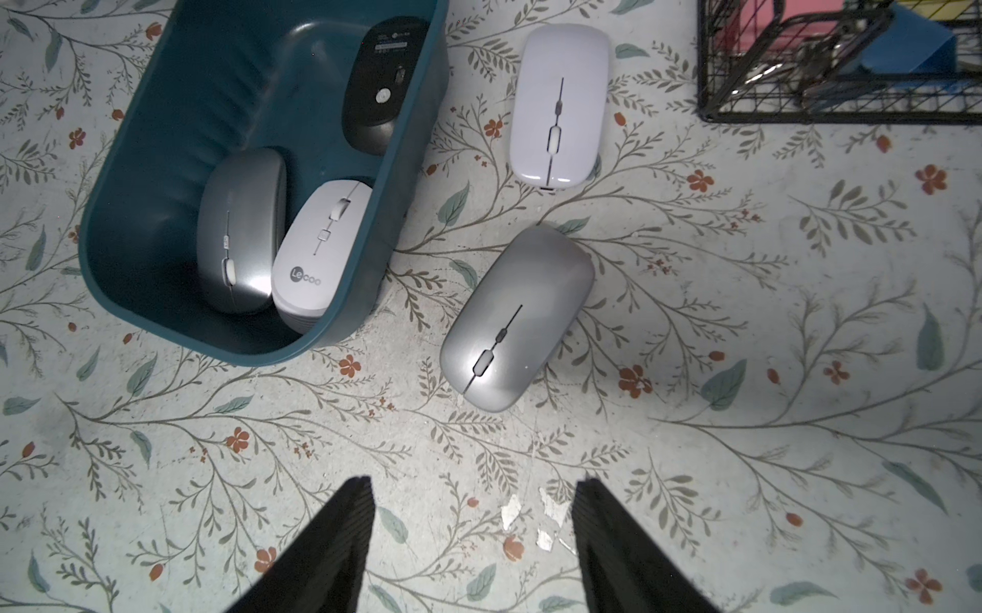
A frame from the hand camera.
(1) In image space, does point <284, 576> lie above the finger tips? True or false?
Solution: false
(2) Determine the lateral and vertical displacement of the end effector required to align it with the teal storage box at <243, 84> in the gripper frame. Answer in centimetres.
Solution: 17.1 left; 10.9 up
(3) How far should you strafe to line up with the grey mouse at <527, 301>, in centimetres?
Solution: 2.6 right
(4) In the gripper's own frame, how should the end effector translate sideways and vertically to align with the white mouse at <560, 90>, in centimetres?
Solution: 4.9 right; 10.2 up
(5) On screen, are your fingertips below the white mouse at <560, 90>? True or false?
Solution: true
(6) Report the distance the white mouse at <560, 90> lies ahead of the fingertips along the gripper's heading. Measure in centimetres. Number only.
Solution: 18.5
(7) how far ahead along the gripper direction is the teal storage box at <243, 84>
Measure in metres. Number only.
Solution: 0.222
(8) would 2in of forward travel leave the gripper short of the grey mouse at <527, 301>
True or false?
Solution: true
